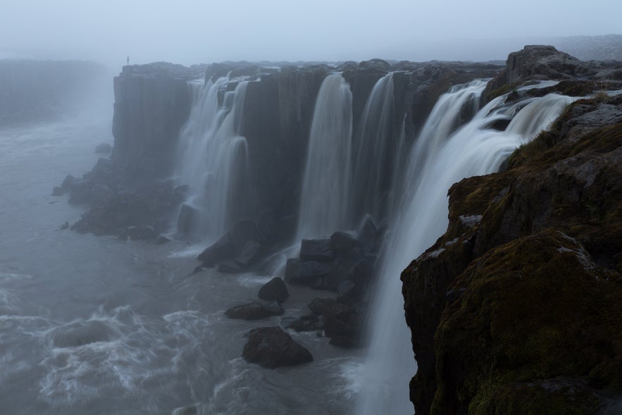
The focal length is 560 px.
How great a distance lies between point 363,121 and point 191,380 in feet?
56.7

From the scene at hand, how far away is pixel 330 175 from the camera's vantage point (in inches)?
1314

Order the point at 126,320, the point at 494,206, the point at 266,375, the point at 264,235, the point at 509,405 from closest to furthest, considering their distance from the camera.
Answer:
the point at 509,405 → the point at 494,206 → the point at 266,375 → the point at 126,320 → the point at 264,235

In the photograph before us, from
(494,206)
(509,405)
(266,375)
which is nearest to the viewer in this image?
(509,405)

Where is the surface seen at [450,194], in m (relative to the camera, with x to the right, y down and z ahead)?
(2.53, -0.24, 10.16)

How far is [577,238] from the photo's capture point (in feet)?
19.2

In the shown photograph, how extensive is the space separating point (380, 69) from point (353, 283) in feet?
42.3

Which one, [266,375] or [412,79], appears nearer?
[266,375]

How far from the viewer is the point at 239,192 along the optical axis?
3900 cm

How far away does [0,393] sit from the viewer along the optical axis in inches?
747

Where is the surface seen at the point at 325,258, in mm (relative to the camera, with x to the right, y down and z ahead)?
(721, 2596, 28703)

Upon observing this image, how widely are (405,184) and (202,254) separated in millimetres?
13995

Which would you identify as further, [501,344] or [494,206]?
[494,206]

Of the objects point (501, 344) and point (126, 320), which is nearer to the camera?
point (501, 344)

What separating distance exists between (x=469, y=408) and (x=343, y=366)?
15463 millimetres

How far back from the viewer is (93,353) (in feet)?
71.7

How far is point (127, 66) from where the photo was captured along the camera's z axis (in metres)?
65.8

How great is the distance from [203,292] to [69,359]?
25.9 feet

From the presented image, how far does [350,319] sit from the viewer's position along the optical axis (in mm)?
22703

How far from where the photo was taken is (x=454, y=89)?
76.0 ft

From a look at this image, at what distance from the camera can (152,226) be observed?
40125mm

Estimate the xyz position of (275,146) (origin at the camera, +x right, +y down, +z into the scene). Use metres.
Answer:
(-2.42, -4.13, 37.75)

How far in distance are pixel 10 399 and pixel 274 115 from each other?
949 inches
